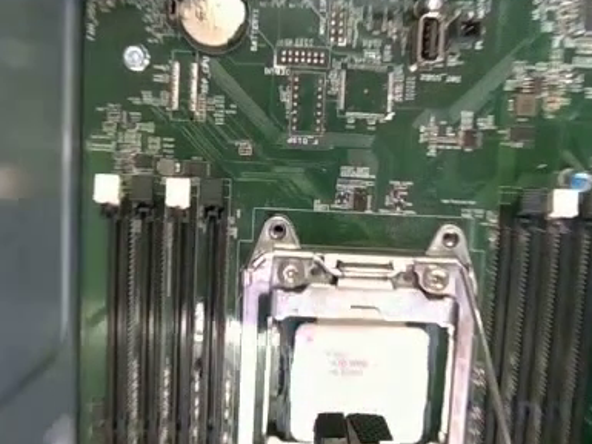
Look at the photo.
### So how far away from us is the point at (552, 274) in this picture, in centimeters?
19.9

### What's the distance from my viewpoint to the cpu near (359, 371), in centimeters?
19.7

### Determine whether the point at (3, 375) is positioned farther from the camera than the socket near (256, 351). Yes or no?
no

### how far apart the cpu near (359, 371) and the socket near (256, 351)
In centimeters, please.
3.4

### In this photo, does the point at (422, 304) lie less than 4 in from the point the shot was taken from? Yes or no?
no

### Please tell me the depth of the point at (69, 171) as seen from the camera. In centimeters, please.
19.1

